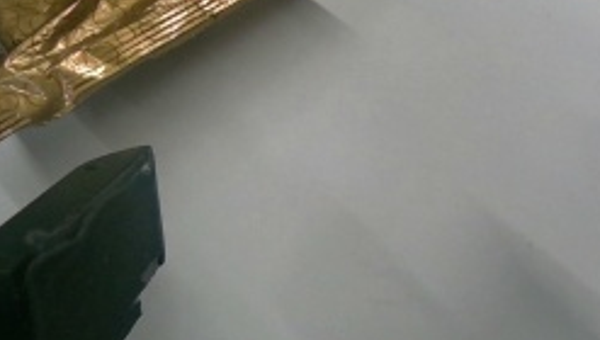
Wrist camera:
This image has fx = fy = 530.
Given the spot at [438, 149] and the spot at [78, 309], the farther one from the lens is the spot at [438, 149].
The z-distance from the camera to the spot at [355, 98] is 14.6cm.
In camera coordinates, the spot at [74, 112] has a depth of 15.4cm.
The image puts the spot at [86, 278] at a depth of 7.2cm.
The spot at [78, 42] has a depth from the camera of 12.3cm.
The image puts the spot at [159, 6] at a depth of 12.7cm.
